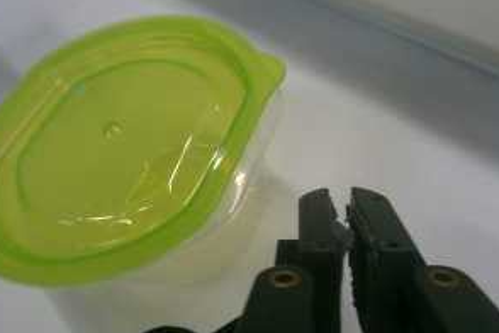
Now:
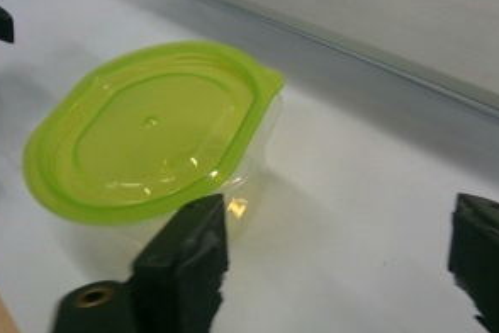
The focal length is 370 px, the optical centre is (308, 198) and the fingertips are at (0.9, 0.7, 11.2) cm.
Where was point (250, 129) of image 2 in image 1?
[242, 136]
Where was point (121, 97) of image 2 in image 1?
[77, 95]
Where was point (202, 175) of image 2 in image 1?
[185, 202]
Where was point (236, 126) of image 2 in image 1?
[224, 131]
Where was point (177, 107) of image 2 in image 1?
[146, 108]
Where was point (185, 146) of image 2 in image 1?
[161, 161]
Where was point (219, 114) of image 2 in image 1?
[201, 115]
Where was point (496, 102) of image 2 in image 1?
out of view
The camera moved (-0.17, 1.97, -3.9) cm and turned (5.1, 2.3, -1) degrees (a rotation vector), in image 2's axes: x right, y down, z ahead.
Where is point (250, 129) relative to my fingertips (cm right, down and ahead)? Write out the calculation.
Match in image 1: (242, 136)
Lens distortion: small
With the camera's turn undone = (242, 136) rotated by (-5.1, -2.3, 1) degrees = (228, 168)
Parallax in y = 168 - 129 = 39 px
Pixels from centre = 168 - 198 = -30 px
Depth = (focal length × move down - pixels from centre × move ahead) / parallax = (370 × 1.97 - (-30) × (-3.9)) / 39 = (728.9 - 117) / 39 = 611.9 / 39 = 15.7 cm
Right of the camera = (x - centre x) × depth / focal length = (250 - 308) × 15.7 / 370 = -2.5 cm
Down from the camera = (y - centre y) × depth / focal length = (129 - 198) × 15.7 / 370 = -2.9 cm
Offset = (right, down, depth) - fingertips = (-2.5, -2.9, 15.7) - (0.9, 0.7, 11.2) = (-3.4, -3.6, 4.5) cm
Would the fingertips close on that exact spot? no
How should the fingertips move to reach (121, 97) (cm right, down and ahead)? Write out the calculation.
Match in image 1: (77, 95)
Lens distortion: small
With the camera's turn undone = (77, 95) rotated by (-5.1, -2.3, 1) degrees = (63, 123)
Parallax in x = 63 - 121 = -58 px
Pixels from centre = 63 - 308 = -245 px
Depth = (focal length × move right - pixels from centre × move ahead) / parallax = (370 × (-0.17) - (-245) × (-3.9)) / (-58) = (-62.9 - 955.5) / (-58) = -1018.4 / (-58) = 17.6 cm
Right of the camera = (x - centre x) × depth / focal length = (121 - 308) × 17.6 / 370 = -8.9 cm
Down from the camera = (y - centre y) × depth / focal length = (97 - 198) × 17.6 / 370 = -4.8 cm
Offset = (right, down, depth) - fingertips = (-8.9, -4.8, 17.6) - (0.9, 0.7, 11.2) = (-9.8, -5.5, 6.4) cm
Would the fingertips close on that exact spot? no
